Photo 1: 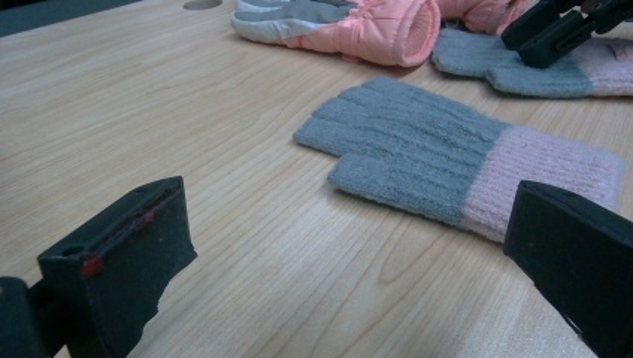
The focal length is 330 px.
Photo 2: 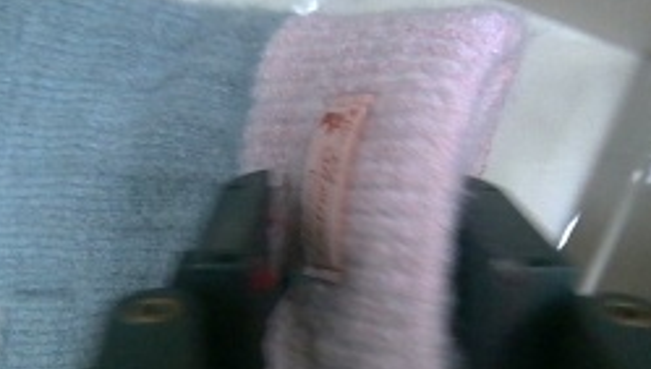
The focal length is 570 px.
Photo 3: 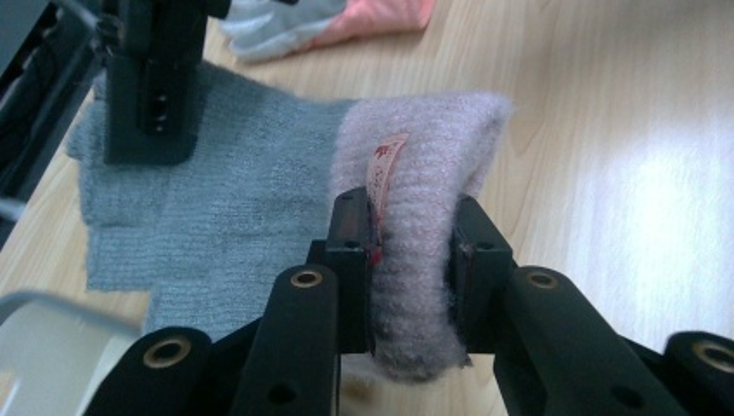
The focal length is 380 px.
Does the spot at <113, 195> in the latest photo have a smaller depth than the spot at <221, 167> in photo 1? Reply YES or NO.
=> YES.
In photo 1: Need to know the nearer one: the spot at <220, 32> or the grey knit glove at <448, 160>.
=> The grey knit glove at <448, 160>.
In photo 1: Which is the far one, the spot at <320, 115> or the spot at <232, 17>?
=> The spot at <232, 17>.
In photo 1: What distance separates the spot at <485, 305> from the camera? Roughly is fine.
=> 12 cm.
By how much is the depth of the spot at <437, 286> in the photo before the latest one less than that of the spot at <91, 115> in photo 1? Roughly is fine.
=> 15 cm.
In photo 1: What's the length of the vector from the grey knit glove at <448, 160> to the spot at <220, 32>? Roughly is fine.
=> 29 cm.
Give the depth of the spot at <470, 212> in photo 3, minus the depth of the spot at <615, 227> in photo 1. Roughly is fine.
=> 3 cm.
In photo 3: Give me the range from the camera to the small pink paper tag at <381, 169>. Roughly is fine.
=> 10 cm.
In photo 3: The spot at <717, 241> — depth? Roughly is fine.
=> 20 cm.
